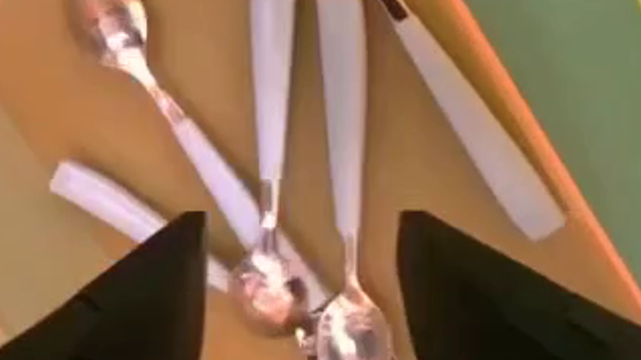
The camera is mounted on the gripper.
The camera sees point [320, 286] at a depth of 25.0 cm.
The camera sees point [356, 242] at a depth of 24.7 cm.
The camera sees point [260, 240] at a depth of 24.5 cm.
